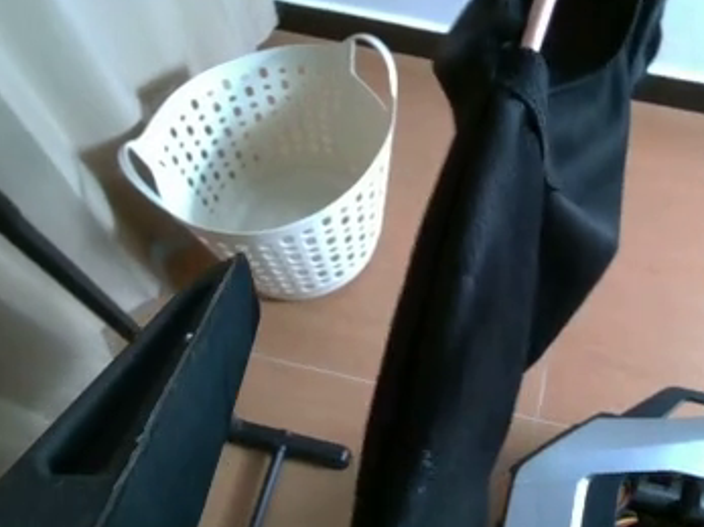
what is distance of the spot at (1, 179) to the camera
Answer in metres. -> ~0.966 m
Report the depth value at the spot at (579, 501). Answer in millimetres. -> ~831 mm
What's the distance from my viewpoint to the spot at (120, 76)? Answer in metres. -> ~1.172 m
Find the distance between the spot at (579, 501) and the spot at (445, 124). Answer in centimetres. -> ~95.6 cm
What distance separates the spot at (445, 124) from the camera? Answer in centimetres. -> ~153.3 cm
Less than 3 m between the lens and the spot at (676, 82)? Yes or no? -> yes
